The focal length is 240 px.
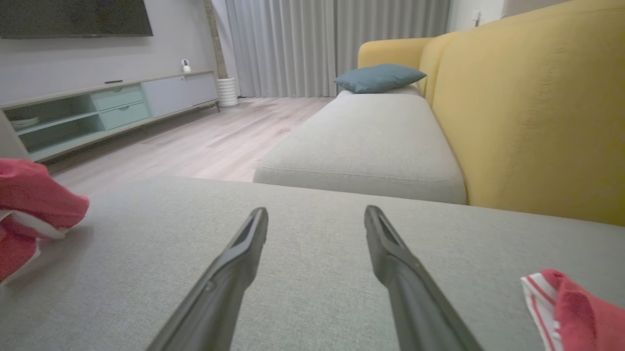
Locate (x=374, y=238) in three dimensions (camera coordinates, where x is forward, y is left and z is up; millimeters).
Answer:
(89, -23, -16)

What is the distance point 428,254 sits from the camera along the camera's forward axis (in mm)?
284

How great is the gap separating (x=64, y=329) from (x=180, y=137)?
2.270m

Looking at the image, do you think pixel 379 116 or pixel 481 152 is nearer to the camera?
pixel 481 152

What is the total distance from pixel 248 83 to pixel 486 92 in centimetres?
403.6

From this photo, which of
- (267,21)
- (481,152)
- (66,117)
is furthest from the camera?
(267,21)

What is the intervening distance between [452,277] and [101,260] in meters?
0.440

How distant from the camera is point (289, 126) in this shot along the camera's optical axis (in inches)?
90.60

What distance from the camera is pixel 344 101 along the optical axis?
1309 millimetres

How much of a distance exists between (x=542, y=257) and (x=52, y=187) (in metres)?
0.641

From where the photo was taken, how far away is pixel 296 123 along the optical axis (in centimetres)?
238.9

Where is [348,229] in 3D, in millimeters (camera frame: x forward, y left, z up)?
(332, -49, -48)

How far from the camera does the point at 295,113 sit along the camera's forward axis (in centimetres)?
275.9

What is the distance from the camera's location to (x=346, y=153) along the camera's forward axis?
2.122 ft

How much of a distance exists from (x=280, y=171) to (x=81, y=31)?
7.962 feet

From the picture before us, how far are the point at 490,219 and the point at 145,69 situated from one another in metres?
3.187

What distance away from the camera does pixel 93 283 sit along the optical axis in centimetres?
28.4

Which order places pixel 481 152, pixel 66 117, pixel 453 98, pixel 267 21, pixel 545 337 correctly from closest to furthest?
pixel 545 337 → pixel 481 152 → pixel 453 98 → pixel 66 117 → pixel 267 21

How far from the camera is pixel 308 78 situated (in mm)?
3613

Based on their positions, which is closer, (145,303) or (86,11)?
(145,303)

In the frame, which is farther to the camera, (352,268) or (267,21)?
(267,21)

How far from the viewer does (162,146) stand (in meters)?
1.982

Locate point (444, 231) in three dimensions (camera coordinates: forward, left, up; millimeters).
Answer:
(324, -179, -49)
